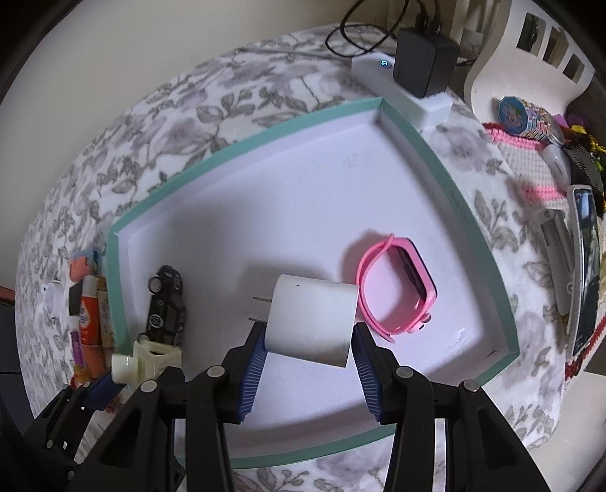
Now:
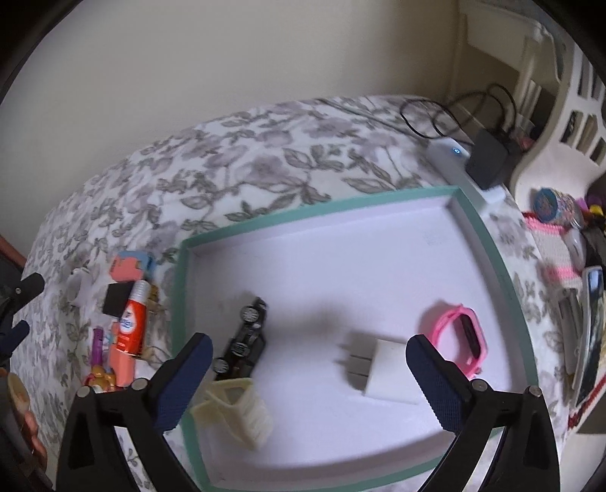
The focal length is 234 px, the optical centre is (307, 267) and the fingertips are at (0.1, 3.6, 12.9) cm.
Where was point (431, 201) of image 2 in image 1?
[352, 119]
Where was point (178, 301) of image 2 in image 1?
[113, 285]
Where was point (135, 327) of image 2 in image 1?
[89, 320]
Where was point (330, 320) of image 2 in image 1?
[245, 273]
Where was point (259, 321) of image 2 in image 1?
[165, 290]
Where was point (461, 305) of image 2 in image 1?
[392, 235]
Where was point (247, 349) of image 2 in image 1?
[161, 319]
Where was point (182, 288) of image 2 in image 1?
[116, 271]
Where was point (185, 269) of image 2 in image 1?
[116, 253]
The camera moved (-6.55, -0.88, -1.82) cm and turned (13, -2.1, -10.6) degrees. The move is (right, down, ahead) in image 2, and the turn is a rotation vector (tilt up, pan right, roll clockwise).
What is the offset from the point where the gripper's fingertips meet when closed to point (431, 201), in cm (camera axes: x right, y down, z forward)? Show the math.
Same point in image 1: (352, 119)
Lens distortion: too large to triangulate
Estimated depth ≈ 21.7 cm
Right of the camera ≈ 13.2 cm
Down from the camera ≈ -7.0 cm
From the fingertips = (right, down, depth) - fingertips = (13.2, -7.0, 21.7) - (0.1, 3.6, 12.9) = (13.1, -10.6, 8.8) cm
Between the fingers? no
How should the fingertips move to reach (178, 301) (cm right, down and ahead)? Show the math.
Same point in image 1: (113, 285)
Lens distortion: too large to triangulate
Estimated depth ≈ 18.4 cm
Right of the camera ≈ -11.5 cm
Down from the camera ≈ 3.0 cm
From the fingertips = (right, down, depth) - fingertips = (-11.5, 3.0, 18.4) - (0.1, 3.6, 12.9) = (-11.6, -0.6, 5.5) cm
Between the fingers? no
